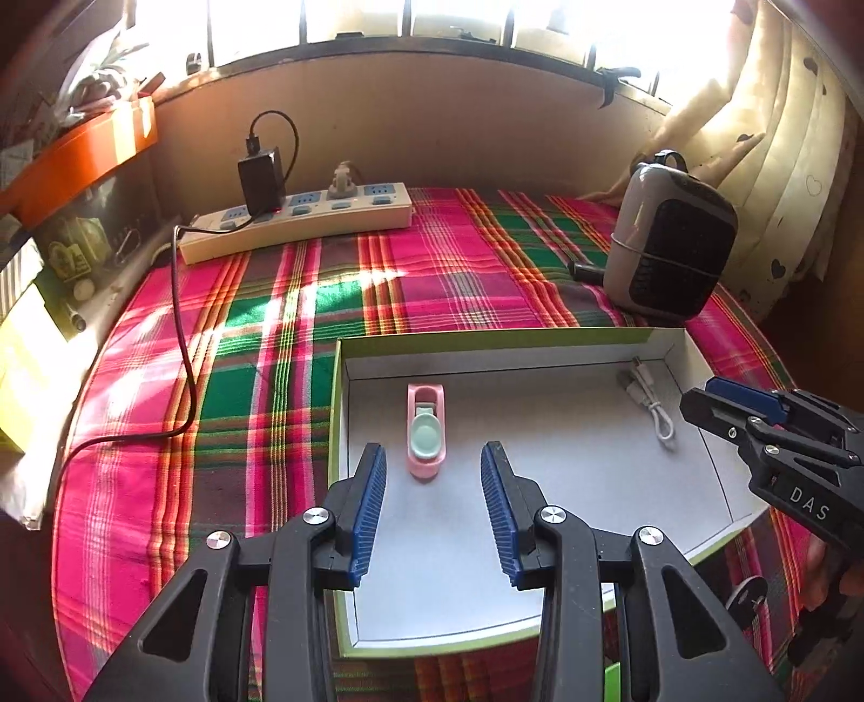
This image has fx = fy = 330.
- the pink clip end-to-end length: 4.7 cm
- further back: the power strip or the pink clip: the power strip
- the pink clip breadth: 1.7 cm
